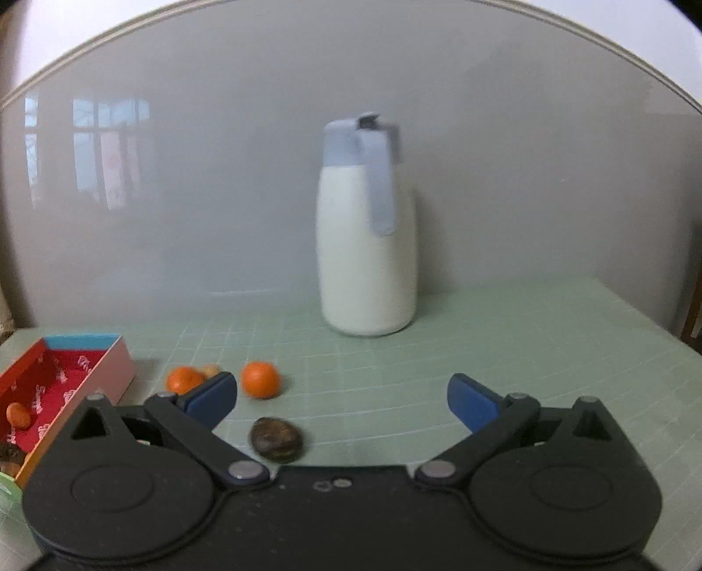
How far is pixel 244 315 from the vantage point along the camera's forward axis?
1.581 ft

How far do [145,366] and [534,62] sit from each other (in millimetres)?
771

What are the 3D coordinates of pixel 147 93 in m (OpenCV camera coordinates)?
(-0.314, -0.327, 0.376)

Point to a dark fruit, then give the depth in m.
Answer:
[276, 439], 0.228 m

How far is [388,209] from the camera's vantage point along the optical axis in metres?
0.303

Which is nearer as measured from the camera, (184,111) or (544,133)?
(184,111)

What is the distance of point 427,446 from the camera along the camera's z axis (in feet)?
0.798

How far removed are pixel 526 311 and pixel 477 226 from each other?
0.517 feet

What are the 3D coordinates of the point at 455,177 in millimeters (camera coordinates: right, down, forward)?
(172, -187, 462)

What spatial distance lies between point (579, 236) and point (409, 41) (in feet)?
1.535

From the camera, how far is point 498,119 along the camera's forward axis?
428mm

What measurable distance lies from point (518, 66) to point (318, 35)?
33.3 cm

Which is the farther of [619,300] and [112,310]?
[112,310]

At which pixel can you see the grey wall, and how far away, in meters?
(526,175), 0.465 meters

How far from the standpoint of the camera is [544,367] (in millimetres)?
316

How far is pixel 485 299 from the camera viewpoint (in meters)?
0.487

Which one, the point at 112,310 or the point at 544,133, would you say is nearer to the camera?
the point at 544,133

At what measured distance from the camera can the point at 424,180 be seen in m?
0.462

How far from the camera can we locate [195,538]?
0.036m
